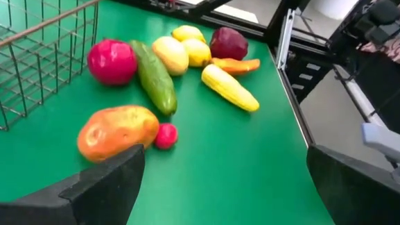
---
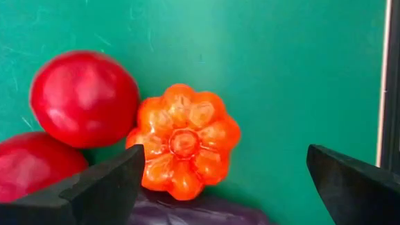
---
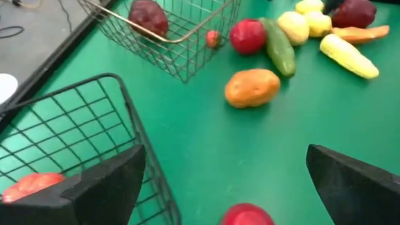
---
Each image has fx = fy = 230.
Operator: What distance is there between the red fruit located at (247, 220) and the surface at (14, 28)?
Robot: 2.575 m
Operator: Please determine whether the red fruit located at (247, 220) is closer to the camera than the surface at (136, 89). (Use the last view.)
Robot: Yes
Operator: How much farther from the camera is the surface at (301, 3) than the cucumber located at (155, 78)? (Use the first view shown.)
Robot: 0.217 m
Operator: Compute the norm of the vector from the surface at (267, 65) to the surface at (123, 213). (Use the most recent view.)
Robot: 0.428 m
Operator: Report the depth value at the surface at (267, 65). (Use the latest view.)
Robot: 0.456 m
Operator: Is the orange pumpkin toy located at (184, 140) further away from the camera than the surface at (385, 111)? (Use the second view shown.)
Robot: No
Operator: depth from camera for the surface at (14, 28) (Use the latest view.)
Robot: 2.011 m
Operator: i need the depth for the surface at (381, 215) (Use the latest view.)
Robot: 0.064 m
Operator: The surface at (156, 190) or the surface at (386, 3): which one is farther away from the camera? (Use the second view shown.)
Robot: The surface at (386, 3)
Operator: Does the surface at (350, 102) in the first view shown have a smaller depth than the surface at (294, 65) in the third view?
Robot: No
